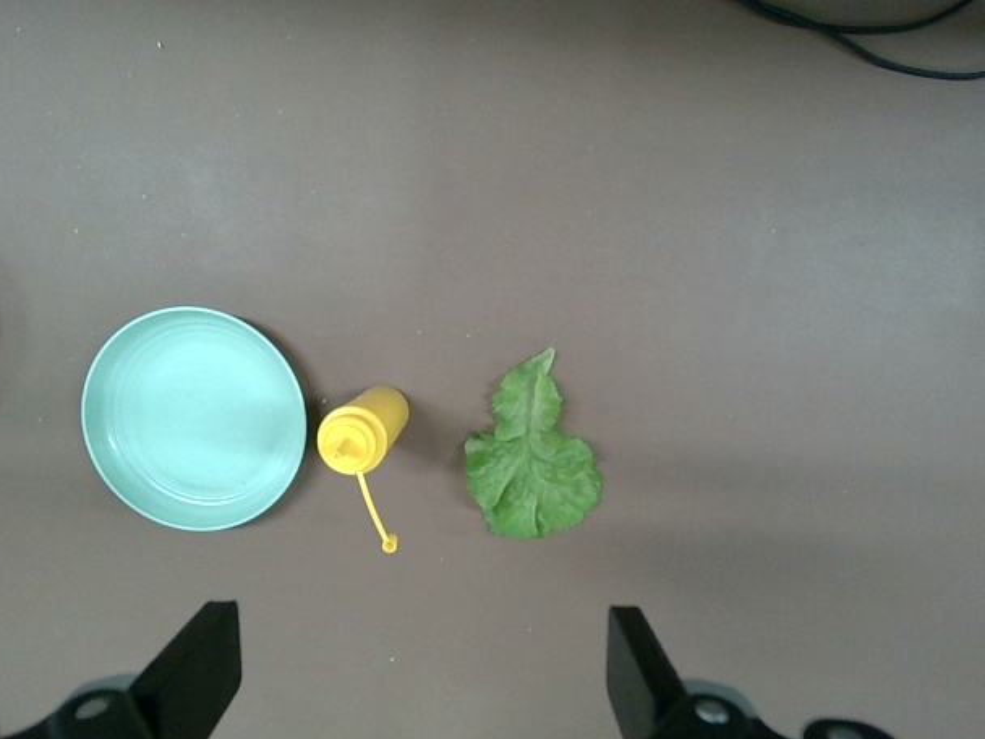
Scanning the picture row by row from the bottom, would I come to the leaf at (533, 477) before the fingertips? No.
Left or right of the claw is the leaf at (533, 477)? Right.
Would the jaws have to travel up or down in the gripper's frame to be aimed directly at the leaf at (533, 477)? Down.
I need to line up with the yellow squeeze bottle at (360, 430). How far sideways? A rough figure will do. 0.06 m left.
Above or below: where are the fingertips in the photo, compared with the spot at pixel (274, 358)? Below.
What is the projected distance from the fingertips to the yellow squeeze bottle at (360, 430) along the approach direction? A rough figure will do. About 0.25 m.
